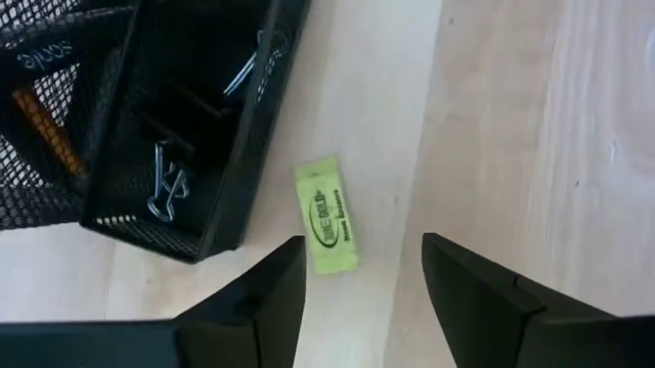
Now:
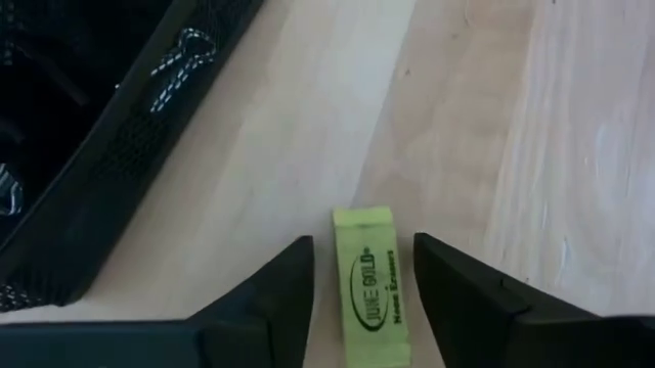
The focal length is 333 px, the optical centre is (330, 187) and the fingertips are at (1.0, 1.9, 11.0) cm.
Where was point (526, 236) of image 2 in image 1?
[575, 146]
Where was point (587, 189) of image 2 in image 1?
[637, 93]
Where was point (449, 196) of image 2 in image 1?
[501, 125]
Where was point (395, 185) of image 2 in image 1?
[453, 124]
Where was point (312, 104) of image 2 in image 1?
[373, 69]
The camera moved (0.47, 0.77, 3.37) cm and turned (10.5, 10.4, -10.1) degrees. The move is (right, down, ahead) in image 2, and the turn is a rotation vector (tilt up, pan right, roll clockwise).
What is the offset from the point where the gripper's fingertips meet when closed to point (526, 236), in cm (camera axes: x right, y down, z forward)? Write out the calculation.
Match in image 1: (575, 146)
Lens distortion: small
With the camera's turn undone = (575, 146) rotated by (-10.5, -10.4, 10.1) degrees = (491, 242)
Disparity in x = 491 − 526 = -35 px
Pixels from centre = 491 − 330 = 161 px
Depth = (focal length × move right − pixels from centre × move ahead) / disparity = (333 × 0.47 − 161 × 3.37) / (-35) = (156.51 − 542.57) / (-35) = -386.06 / (-35) = 11.0 cm
Right of the camera = (x − centre x) × depth / focal length = (526 − 330) × 11.0 / 333 = 6.5 cm
Down from the camera = (y − centre y) × depth / focal length = (236 − 187) × 11.0 / 333 = 1.6 cm
Offset = (right, down, depth) − fingertips = (6.5, 1.6, 11.0) − (1.0, 1.9, 11.0) = (5.5, -0.3, 0.0) cm
If I closed now, would that point be between the fingertips? no
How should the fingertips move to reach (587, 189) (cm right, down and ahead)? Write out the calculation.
Match in image 1: (637, 93)
Lens distortion: small
With the camera's turn undone = (637, 93) rotated by (-10.5, -10.4, 10.1) degrees = (541, 206)
Disparity in x = 541 − 587 = -46 px
Pixels from centre = 541 − 330 = 211 px
Depth = (focal length × move right − pixels from centre × move ahead) / disparity = (333 × 0.47 − 211 × 3.37) / (-46) = (156.51 − 711.07) / (-46) = -554.56 / (-46) = 12.1 cm
Right of the camera = (x − centre x) × depth / focal length = (587 − 330) × 12.1 / 333 = 9.3 cm
Down from the camera = (y − centre y) × depth / focal length = (189 − 187) × 12.1 / 333 = 0.1 cm
Offset = (right, down, depth) − fingertips = (9.3, 0.1, 12.1) − (1.0, 1.9, 11.0) = (8.3, -1.8, 1.1) cm
If I closed now, would that point be between the fingertips? no
